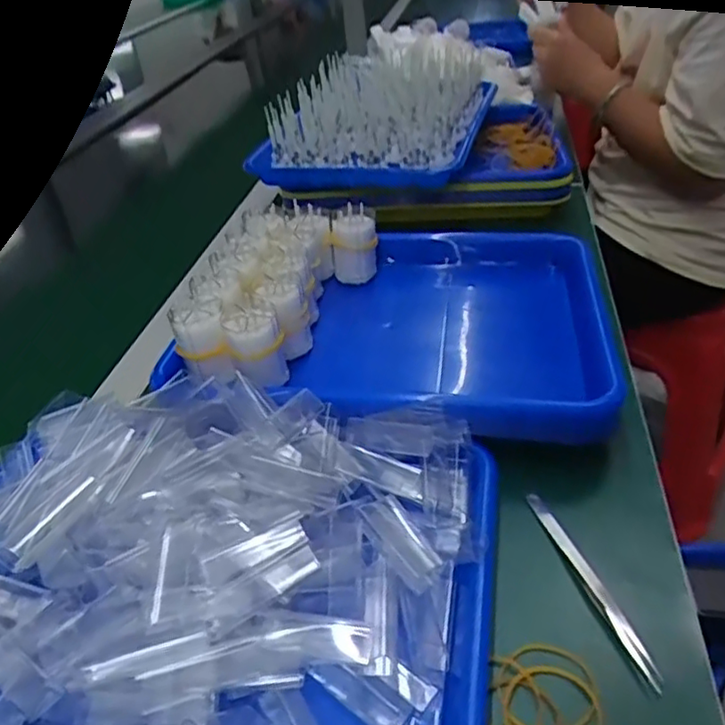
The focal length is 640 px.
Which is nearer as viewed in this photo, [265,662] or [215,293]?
[265,662]

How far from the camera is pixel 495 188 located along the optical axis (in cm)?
77.4

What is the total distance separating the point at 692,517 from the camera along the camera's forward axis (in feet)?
4.591

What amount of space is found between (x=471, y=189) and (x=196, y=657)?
611 millimetres

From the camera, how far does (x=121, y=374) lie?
0.589 metres

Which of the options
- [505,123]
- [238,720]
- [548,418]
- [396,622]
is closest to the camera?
[238,720]

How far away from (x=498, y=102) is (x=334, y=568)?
34.78 inches

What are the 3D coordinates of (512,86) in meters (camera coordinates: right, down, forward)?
(0.256, -0.470, 1.090)

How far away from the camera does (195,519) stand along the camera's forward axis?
0.351 meters

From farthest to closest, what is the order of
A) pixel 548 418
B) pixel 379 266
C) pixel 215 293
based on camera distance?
1. pixel 379 266
2. pixel 215 293
3. pixel 548 418

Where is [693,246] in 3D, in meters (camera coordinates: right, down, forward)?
(0.533, -0.187, 1.031)

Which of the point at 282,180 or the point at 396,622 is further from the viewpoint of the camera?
the point at 282,180

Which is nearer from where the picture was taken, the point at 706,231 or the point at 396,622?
the point at 396,622

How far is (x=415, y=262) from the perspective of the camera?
635 millimetres

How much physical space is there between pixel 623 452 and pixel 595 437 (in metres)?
0.027

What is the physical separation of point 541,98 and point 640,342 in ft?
1.532

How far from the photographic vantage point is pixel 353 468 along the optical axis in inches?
15.88

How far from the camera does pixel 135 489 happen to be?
0.360 metres

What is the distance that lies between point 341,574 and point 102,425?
0.179 metres

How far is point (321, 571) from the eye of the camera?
34.4 centimetres

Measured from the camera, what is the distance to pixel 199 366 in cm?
48.3

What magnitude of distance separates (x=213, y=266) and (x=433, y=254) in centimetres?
21.9

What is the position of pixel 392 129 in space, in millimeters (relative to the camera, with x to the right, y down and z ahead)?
(38, -293, 805)
